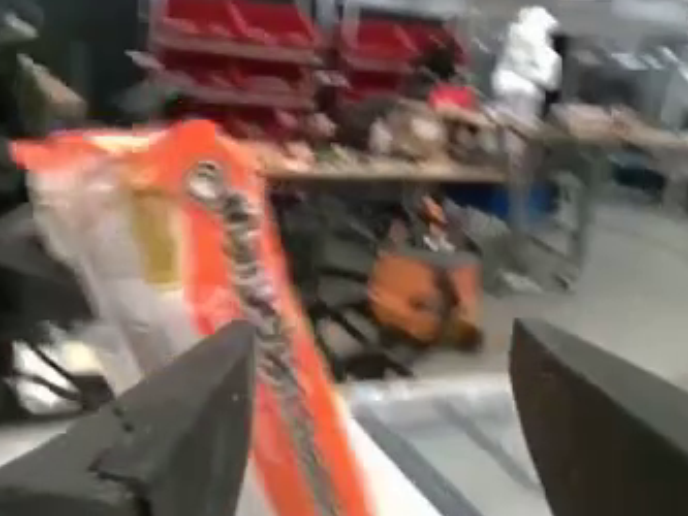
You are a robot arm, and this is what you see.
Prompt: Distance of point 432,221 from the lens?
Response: 297 cm, roughly.

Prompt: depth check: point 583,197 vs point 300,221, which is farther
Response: Point 583,197, I'd say.

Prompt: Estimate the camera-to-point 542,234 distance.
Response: Somewhere near 392 cm.

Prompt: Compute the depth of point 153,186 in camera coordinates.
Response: 15 cm or so.

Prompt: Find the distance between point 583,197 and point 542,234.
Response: About 35 cm.

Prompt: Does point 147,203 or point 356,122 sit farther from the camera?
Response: Point 356,122, by depth.

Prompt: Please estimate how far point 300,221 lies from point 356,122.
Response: It comes to 86 cm.

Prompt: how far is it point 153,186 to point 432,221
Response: 285 cm or so.

